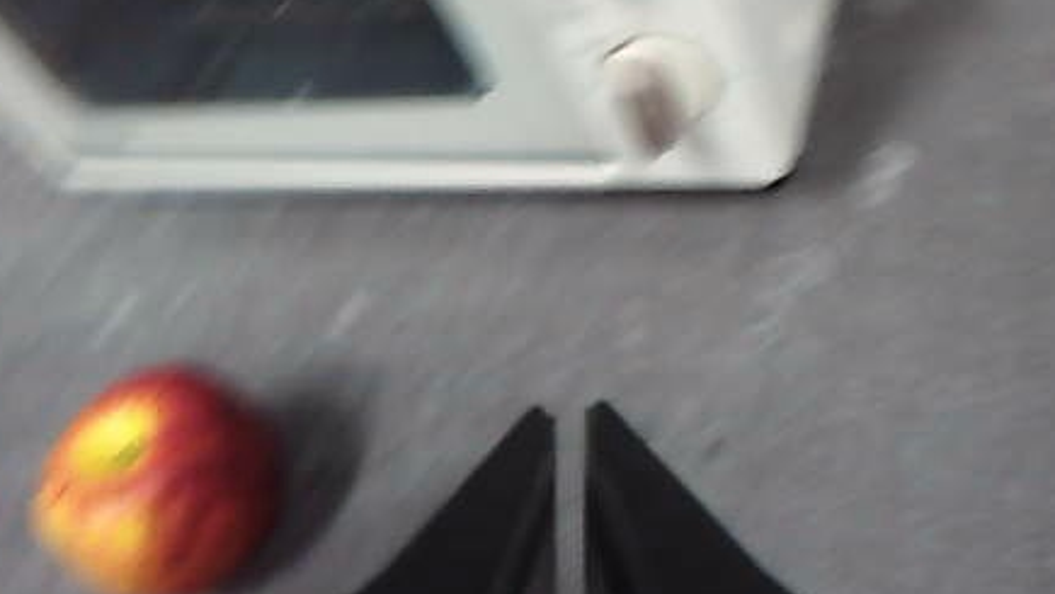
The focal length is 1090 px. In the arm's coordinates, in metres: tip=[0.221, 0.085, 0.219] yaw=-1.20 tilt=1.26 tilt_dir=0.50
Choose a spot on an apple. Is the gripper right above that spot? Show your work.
Apple: pixel (156, 483)
Going straight down, the gripper lands: below the picture
Error right in the picture ~ -0.187 m
Error up in the picture ~ 0.120 m
Picture right, in the arm's axes = (cos(yaw), sin(yaw)) = (cos(-1.20), sin(-1.20)) = (0.362, -0.932)
Picture up, in the arm's axes = (-sin(yaw), cos(yaw)) = (0.932, 0.362)
Move = error right * picture right + error up * picture up = -0.187 * (0.362, -0.932) + 0.120 * (0.932, 0.362) = (0.044, 0.218) m
Target = tip + move = (0.221, 0.085) + (0.044, 0.218) = (0.265, 0.303) m
Distance to move = sqrt(0.044**2 + 0.218**2) = 0.222 m
Lined up (within 0.02 m)? 0.222 >= 0.02, so no
